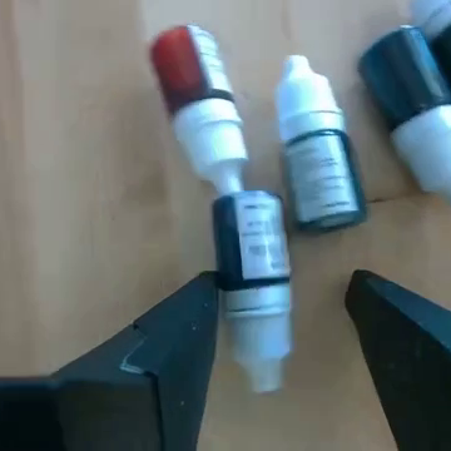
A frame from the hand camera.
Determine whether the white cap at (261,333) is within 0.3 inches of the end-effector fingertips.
no

